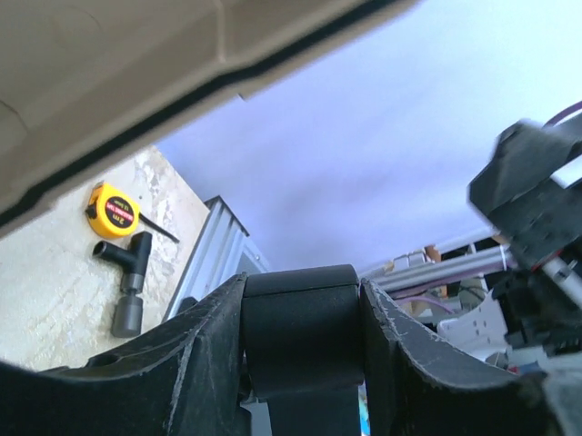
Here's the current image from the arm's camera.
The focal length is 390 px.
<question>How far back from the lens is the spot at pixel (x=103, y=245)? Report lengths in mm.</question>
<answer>454</answer>
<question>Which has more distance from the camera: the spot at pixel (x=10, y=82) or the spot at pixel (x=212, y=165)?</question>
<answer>spot at pixel (x=212, y=165)</answer>
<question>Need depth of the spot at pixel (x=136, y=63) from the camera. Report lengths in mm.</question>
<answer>142</answer>
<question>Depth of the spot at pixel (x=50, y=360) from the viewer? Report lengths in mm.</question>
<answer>383</answer>
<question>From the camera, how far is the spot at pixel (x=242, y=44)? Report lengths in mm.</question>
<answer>118</answer>
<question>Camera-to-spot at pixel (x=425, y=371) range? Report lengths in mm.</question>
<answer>62</answer>
